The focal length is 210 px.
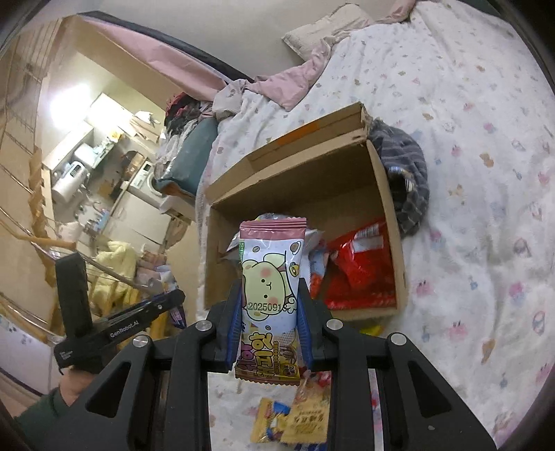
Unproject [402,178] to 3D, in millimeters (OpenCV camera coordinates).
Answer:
(170, -66, 227)

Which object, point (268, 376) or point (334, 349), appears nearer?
point (334, 349)

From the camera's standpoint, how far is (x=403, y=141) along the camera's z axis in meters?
0.26

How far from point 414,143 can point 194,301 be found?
5.077 ft

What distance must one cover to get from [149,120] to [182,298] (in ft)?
10.66

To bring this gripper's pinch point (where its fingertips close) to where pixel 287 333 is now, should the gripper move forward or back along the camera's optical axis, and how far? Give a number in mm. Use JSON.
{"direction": "back", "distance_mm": 28}

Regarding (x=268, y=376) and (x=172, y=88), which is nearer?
(x=268, y=376)

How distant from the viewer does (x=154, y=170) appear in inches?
36.45

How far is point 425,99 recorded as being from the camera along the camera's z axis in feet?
0.94

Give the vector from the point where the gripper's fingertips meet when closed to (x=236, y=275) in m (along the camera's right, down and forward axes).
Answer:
(-0.060, 0.044, 0.253)

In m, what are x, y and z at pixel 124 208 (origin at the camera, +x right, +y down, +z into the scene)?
(-1.821, -0.286, 2.246)

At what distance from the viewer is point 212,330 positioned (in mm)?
75

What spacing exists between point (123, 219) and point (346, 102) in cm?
264.9

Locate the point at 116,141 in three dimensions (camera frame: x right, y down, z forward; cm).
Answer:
(-220.5, -129.9, 232.1)

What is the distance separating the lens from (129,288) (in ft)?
5.48

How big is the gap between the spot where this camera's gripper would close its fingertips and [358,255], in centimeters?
15.3

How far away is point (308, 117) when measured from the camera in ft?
1.84

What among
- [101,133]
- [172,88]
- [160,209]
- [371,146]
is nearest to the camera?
[371,146]

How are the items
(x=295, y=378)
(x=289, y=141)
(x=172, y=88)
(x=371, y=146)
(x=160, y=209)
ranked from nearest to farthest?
(x=295, y=378)
(x=371, y=146)
(x=289, y=141)
(x=160, y=209)
(x=172, y=88)

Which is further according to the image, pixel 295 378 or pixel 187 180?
pixel 187 180

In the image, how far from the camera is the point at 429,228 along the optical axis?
0.738 ft

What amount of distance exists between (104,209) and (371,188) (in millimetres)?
3136

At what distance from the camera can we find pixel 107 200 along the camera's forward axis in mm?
2353

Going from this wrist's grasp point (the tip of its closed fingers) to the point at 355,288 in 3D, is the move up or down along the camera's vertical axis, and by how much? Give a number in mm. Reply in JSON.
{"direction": "down", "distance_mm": 32}

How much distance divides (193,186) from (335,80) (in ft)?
1.90

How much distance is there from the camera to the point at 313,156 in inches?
9.59

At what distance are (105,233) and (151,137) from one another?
4.987 feet
